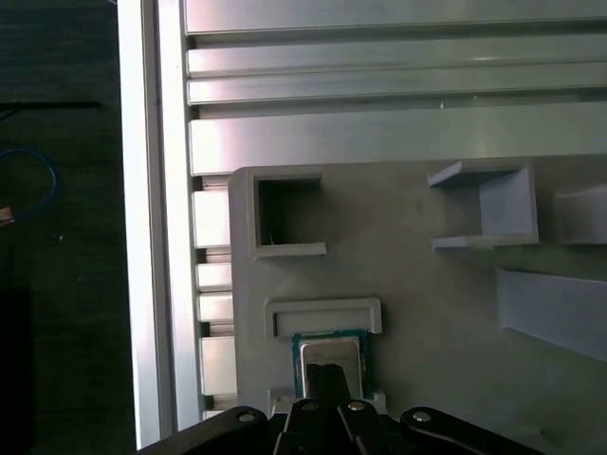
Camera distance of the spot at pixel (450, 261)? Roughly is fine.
Around 0.20 m.
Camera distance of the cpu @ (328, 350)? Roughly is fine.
Around 0.18 m.
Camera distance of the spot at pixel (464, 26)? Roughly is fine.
Around 0.21 m.
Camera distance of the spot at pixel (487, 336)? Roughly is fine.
Around 0.20 m.
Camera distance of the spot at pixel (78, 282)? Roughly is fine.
Around 1.05 m.
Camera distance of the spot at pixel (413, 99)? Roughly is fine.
Around 0.21 m.
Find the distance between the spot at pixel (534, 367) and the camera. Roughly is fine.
Around 0.20 m.
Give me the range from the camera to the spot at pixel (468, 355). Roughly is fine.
Around 0.20 m.
